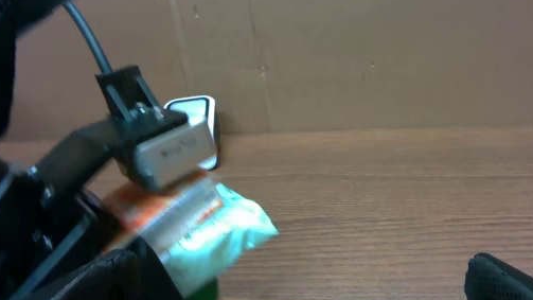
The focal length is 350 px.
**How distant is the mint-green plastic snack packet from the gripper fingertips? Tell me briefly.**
Roughly 10.3 cm.

